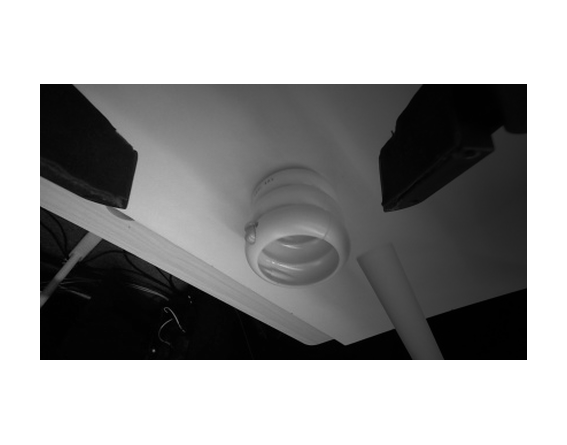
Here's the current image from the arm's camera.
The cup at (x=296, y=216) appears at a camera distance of 0.219 metres.
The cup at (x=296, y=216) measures 0.091 metres across.
